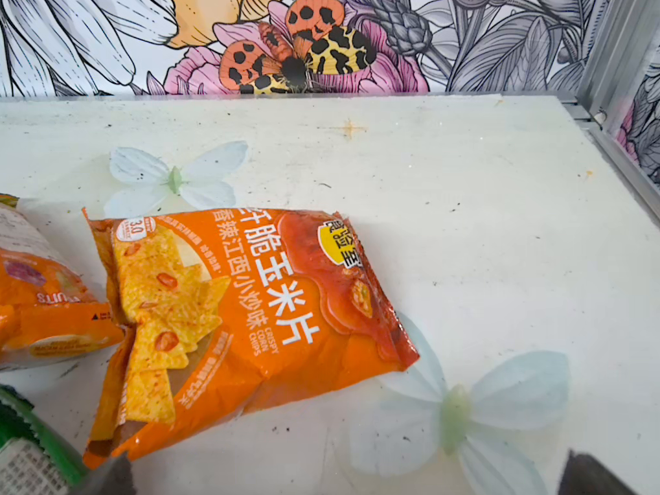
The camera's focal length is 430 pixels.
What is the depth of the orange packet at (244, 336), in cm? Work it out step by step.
Real size ≈ 9.8 cm
Edge pixels: (233, 209), (251, 411)
Size in pixels = √((251 - 233)² + (411 - 209)²) = 203 px
Depth = focal length × real size / size in pixels = 430 × 9.8 / 203 = 20.8 cm
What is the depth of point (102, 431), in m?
0.156
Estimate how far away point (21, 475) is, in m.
0.132
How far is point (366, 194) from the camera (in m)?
0.310
